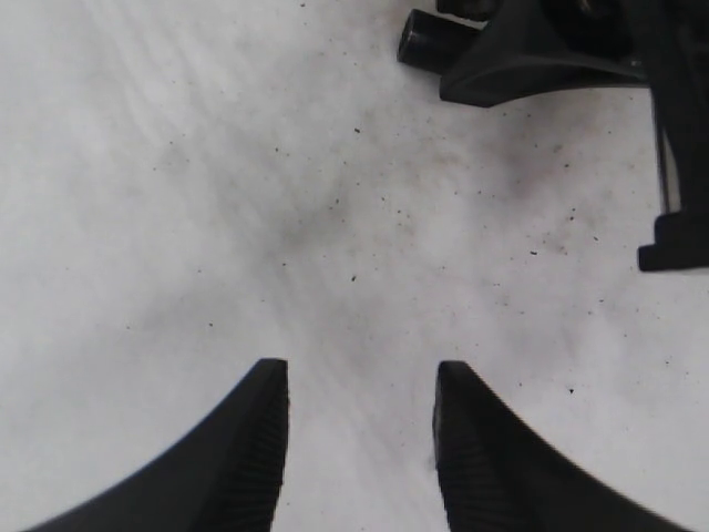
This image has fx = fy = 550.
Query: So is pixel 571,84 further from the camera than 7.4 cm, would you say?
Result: yes
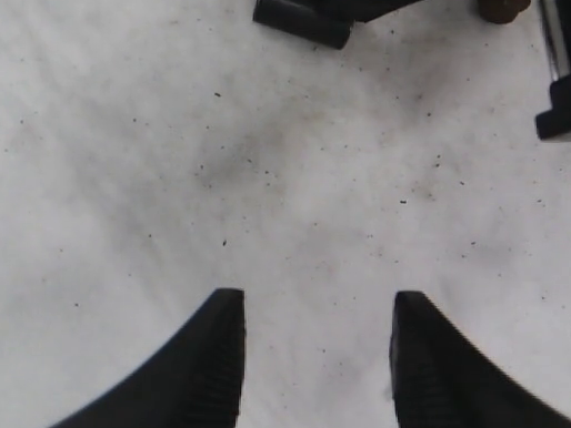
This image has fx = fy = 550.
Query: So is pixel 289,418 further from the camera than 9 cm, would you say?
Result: yes
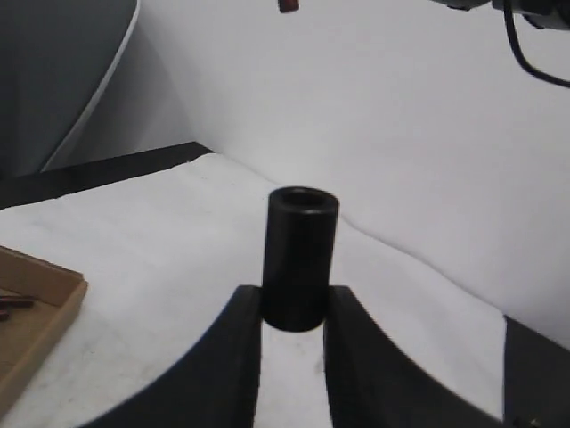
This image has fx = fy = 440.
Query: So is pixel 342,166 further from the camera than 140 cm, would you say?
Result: no
